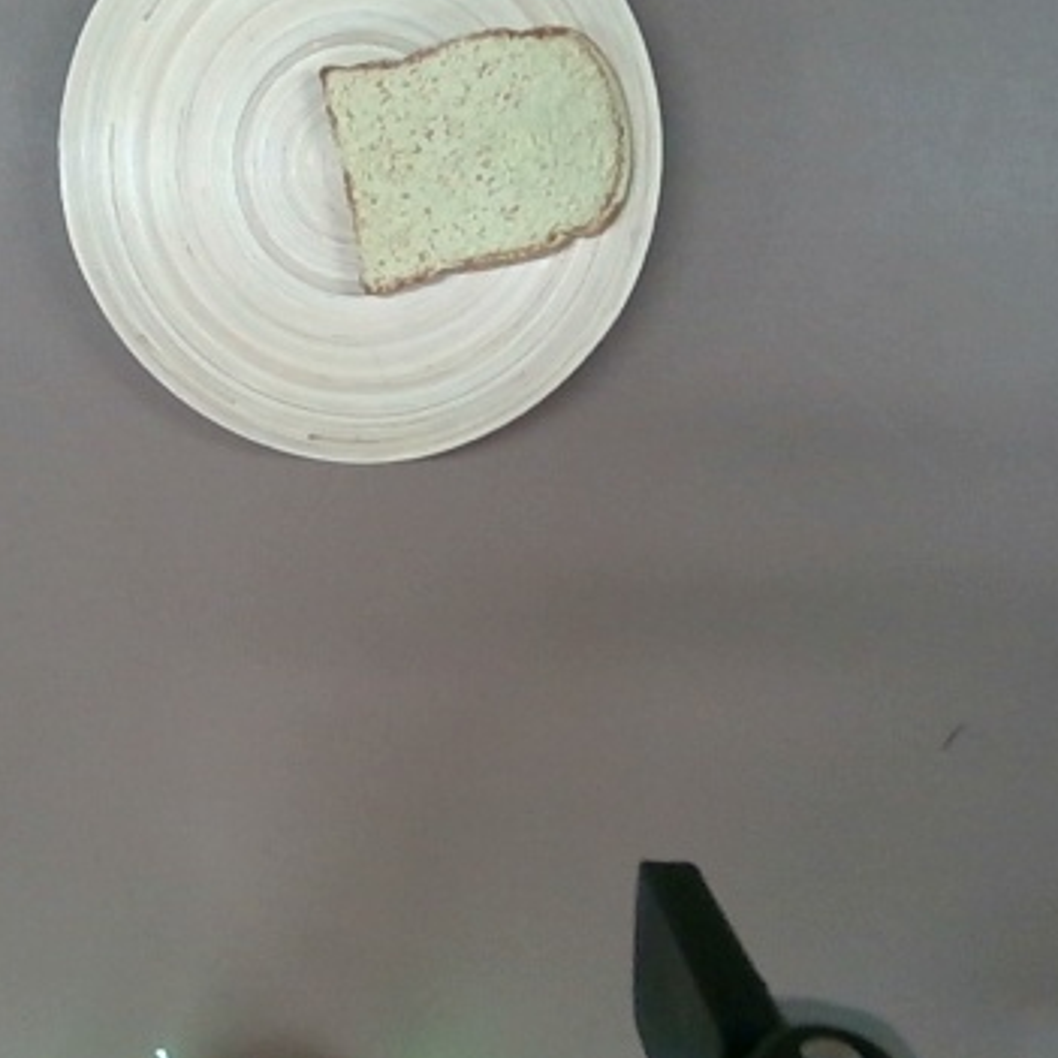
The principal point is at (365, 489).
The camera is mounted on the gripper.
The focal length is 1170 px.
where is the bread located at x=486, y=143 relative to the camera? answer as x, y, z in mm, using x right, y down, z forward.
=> (61, -172, 581)
